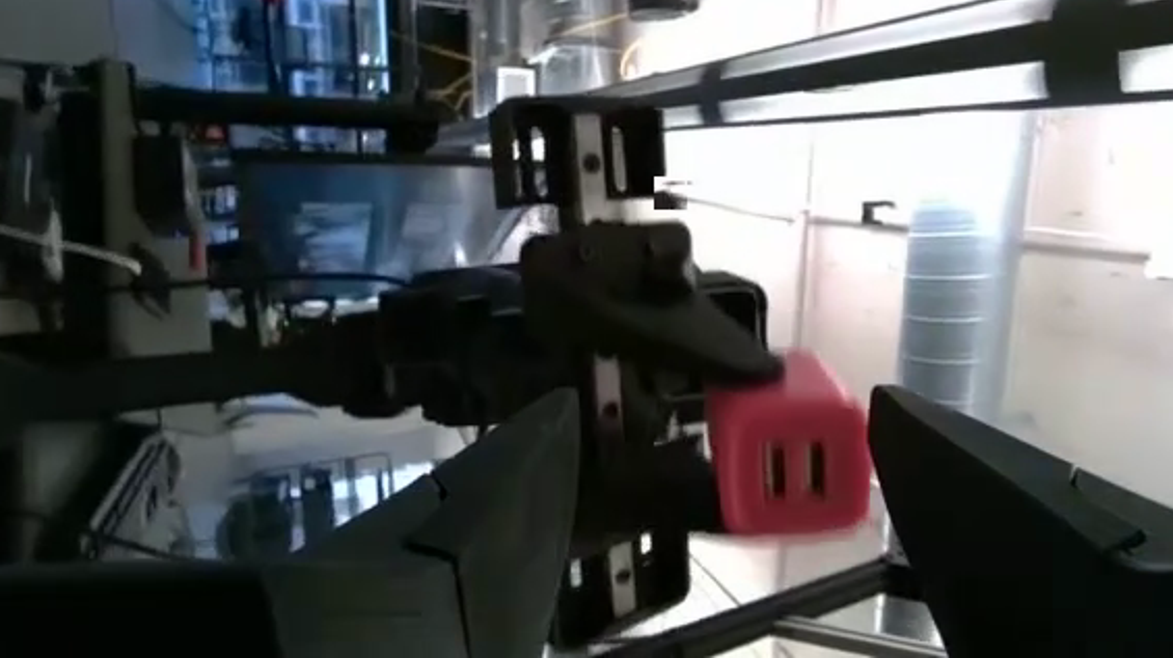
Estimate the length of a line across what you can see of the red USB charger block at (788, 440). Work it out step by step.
True span ≈ 3.5 cm
Edge pixels: (780, 378), (801, 533)
Span in pixels = sqrt((801 - 780)^2 + (533 - 378)^2) = 156 px
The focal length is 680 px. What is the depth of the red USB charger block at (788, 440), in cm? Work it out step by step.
Distance from the camera = focal length * true span / span in pixels = 680 * 3.5 / 156 = 15.3 cm
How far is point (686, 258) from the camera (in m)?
0.222
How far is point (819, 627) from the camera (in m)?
0.772
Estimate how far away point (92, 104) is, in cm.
81.7
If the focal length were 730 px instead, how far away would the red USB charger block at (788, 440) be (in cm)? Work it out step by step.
Distance from the camera = focal length * true span / span in pixels = 730 * 3.5 / 156 = 16.4 cm
